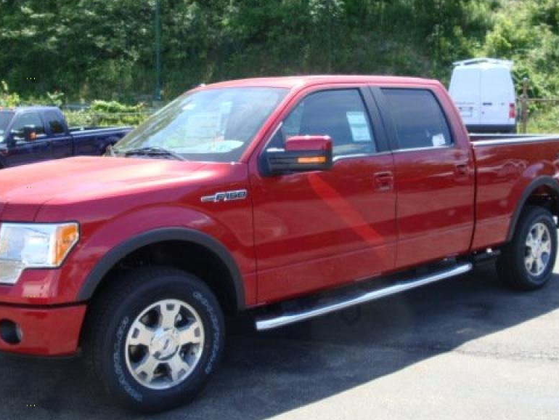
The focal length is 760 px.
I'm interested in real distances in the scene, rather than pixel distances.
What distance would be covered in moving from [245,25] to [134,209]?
37.9 m

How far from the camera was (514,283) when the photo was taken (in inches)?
272

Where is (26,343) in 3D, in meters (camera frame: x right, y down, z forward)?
(-1.33, 0.70, 3.92)

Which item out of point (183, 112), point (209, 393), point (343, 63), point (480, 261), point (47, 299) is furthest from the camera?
point (343, 63)

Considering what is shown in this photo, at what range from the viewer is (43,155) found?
547 inches

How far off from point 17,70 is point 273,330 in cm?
4134

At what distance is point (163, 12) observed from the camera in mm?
41948

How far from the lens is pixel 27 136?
43.1ft

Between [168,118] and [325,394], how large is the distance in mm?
2281

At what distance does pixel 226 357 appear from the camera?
531cm

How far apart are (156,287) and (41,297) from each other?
635mm

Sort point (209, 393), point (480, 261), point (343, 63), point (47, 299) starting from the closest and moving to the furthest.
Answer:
point (47, 299)
point (209, 393)
point (480, 261)
point (343, 63)

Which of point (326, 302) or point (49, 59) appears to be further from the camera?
point (49, 59)

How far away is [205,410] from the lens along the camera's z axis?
14.4 ft

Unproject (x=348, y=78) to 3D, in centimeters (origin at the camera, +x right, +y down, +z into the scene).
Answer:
(50, -96, 556)

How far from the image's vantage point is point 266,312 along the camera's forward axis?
16.6 ft

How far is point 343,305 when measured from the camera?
16.6 ft

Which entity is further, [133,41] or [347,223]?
[133,41]

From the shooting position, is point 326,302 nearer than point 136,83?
Yes

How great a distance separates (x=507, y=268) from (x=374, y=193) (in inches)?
83.7

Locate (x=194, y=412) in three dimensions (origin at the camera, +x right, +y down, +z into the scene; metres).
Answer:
(-0.49, 1.17, 4.37)

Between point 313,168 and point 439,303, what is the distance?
8.59 feet

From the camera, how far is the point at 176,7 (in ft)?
137
